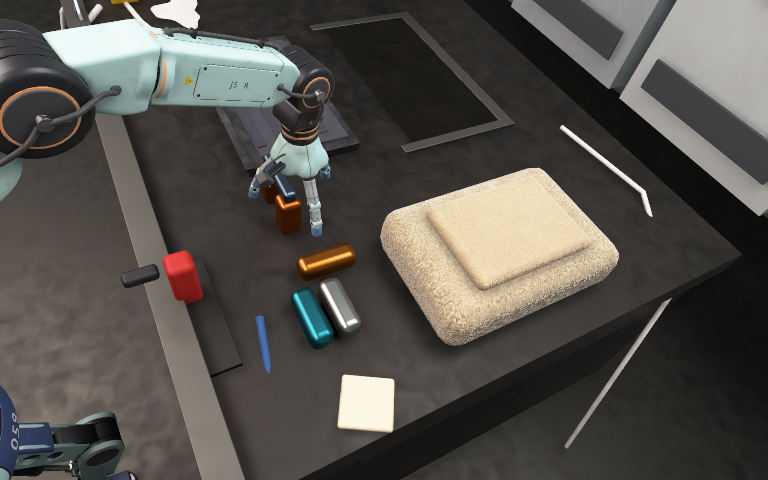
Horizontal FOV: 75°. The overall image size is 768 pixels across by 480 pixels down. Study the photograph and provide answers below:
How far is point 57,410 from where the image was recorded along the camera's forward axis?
1544 millimetres

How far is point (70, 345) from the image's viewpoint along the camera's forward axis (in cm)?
167.3

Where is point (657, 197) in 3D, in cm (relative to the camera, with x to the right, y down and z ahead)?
(75.8, -11.8, 139.9)

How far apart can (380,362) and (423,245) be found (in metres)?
0.248

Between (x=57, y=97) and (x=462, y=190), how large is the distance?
2.736 feet

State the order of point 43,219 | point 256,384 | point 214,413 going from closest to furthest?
1. point 214,413
2. point 256,384
3. point 43,219

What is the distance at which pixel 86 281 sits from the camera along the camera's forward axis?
1.825 m

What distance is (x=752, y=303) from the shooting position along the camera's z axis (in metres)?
2.183

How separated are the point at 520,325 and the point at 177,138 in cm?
95.6

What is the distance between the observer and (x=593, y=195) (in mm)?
1369

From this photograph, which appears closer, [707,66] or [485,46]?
[707,66]

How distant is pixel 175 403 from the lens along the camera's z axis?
1.604 metres

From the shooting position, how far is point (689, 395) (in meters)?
1.866

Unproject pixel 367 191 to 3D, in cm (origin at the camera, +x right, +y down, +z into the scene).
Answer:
(-4.1, -12.2, 126.5)

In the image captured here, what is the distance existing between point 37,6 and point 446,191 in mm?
2863

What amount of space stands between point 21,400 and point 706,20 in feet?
7.468

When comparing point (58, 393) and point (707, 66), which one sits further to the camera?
point (58, 393)

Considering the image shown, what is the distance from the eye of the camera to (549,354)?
3.494ft

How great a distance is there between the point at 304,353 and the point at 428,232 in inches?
13.72

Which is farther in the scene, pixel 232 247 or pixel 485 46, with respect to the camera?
pixel 485 46

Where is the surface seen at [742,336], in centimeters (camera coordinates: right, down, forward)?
(146.8, 39.5, 206.6)

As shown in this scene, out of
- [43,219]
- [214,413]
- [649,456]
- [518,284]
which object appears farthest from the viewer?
[43,219]

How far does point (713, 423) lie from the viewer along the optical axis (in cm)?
180.9
